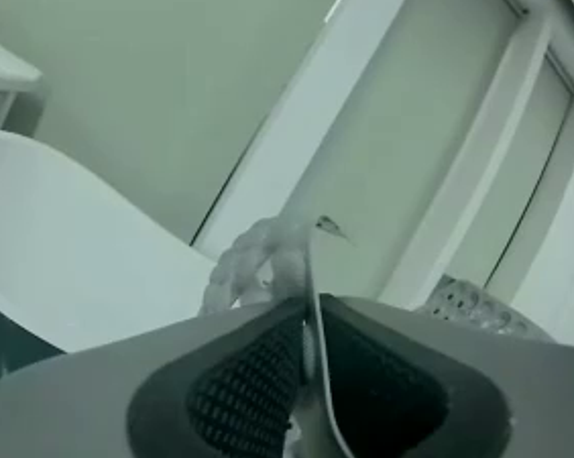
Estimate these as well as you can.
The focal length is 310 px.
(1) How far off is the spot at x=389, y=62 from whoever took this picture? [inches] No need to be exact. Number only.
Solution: 49
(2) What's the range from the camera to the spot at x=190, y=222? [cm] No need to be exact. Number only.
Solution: 130
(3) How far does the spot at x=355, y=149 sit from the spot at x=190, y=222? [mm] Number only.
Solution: 806
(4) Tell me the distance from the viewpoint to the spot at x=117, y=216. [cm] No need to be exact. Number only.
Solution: 100
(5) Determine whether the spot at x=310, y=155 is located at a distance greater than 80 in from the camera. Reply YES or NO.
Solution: NO
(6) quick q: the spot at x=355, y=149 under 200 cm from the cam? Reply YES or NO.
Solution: YES
